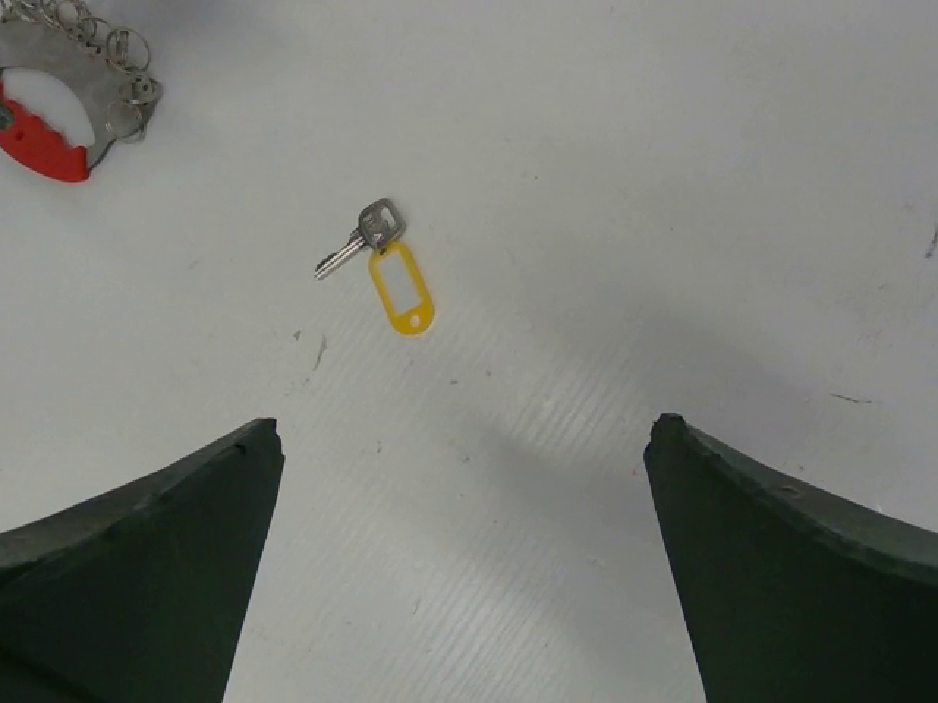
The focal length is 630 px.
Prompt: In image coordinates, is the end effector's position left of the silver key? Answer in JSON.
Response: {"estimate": false}

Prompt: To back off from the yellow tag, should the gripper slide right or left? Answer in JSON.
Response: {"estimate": "right"}

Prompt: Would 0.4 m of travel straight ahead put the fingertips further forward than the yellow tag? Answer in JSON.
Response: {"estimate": true}

